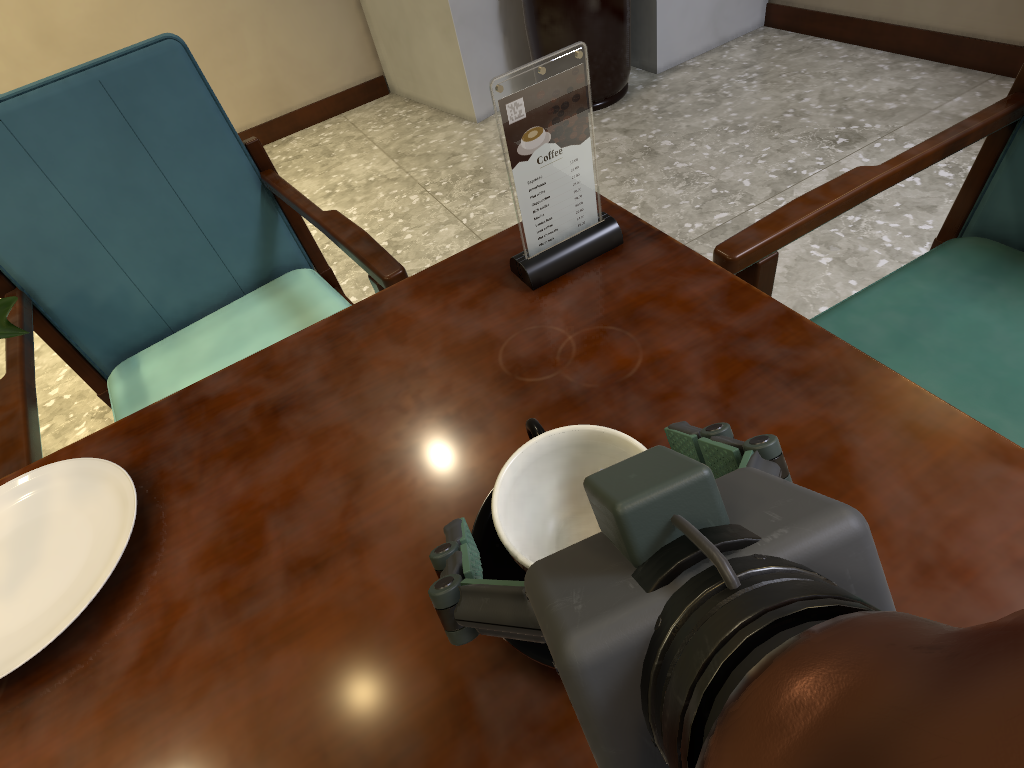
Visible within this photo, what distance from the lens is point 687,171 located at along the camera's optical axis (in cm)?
207.6

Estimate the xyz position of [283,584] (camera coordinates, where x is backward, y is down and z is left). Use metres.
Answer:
(-0.409, 0.144, 0.164)

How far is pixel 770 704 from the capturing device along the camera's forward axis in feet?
0.349

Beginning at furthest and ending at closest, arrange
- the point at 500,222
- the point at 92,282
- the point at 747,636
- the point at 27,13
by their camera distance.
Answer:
the point at 27,13
the point at 500,222
the point at 92,282
the point at 747,636

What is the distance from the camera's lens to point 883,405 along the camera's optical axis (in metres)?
0.413

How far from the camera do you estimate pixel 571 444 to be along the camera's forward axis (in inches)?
14.61

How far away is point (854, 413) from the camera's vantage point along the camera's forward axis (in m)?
0.413

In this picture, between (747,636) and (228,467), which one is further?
(228,467)

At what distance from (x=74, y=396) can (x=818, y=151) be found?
265.5cm

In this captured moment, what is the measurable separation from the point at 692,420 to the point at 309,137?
313.4 centimetres

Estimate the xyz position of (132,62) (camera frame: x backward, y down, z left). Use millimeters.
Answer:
(-955, -538, 635)

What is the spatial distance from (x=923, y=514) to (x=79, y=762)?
0.546 meters

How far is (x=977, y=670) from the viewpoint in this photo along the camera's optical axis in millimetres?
85

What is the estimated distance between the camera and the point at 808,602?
126 millimetres

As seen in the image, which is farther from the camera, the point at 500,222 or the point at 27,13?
the point at 27,13

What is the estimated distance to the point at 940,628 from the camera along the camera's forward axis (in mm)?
105

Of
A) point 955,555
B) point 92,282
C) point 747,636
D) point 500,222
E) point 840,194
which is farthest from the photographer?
point 500,222

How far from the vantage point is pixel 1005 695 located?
0.255 feet

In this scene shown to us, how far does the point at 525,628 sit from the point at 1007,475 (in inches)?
13.55

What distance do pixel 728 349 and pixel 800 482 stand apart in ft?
0.435

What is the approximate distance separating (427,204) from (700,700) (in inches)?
91.73

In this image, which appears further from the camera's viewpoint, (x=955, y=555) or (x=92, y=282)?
(x=92, y=282)

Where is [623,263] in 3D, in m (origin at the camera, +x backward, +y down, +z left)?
(-0.581, -0.123, -0.113)
